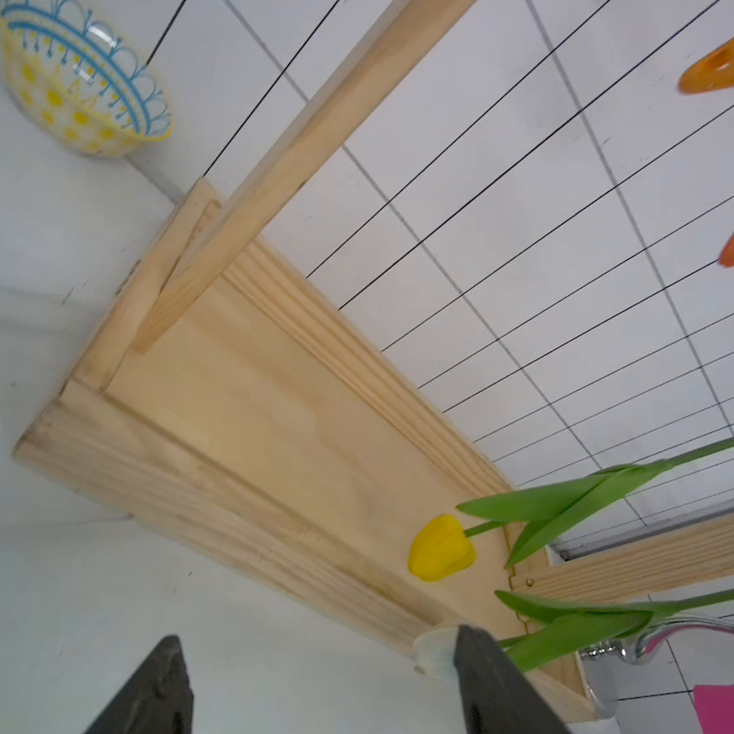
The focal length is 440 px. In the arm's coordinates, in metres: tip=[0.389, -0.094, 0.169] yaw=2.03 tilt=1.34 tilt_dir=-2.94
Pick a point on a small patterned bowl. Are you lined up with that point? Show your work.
Small patterned bowl: pixel (70, 103)
Where the gripper would land if lowered vertically: (24, 733)
Offset right in the picture ≈ -0.116 m (measured parallel to the ground, though from here the point appears right of the landing spot)
Offset up in the picture ≈ 0.283 m
Picture right, in the arm's axes = (cos(yaw), sin(yaw)) = (cos(2.03), sin(2.03)) = (-0.443, 0.896)
Picture up, in the arm's axes = (-sin(yaw), cos(yaw)) = (-0.896, -0.443)
Move = offset right × picture right + offset up × picture up = -0.116 × (-0.443, 0.896) + 0.283 × (-0.896, -0.443) = (-0.202, -0.229) m
New position = tip + move = (0.389, -0.094) + (-0.202, -0.229) = (0.187, -0.323) m
Distance to move = √((-0.202)² + (-0.229)²) = 0.305 m
Lined up (within 0.02 m)? 0.305 ≥ 0.02, so no
